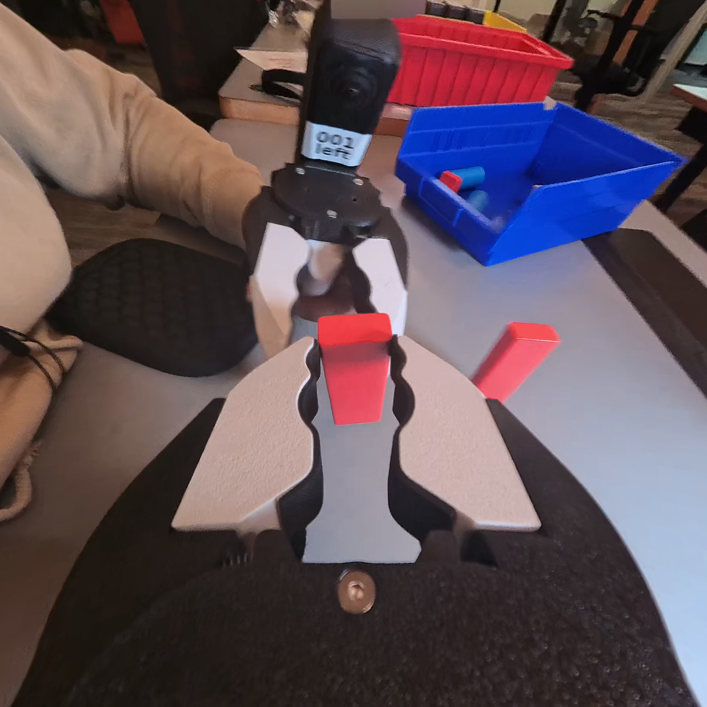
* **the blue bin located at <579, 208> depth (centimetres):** 38.2
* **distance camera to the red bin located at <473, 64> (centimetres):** 62.3
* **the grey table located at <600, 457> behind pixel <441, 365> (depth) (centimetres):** 14.8
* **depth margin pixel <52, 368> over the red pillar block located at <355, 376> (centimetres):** 8.1
